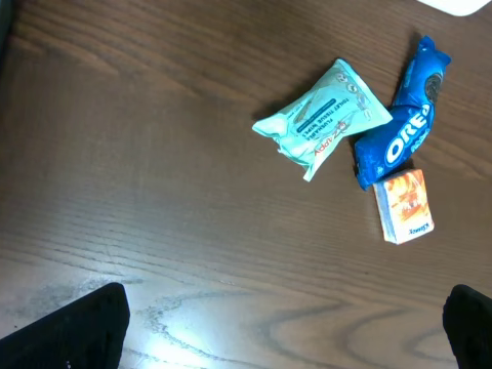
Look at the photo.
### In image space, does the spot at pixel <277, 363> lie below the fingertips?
yes

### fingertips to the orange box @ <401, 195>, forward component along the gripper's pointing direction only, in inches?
9.8

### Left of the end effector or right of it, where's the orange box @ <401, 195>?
right

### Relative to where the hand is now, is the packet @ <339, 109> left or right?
right

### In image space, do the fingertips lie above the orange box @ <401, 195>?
no

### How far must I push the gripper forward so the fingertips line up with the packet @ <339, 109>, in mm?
249

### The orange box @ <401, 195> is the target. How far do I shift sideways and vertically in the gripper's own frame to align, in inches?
right: 5.0, down: 3.8

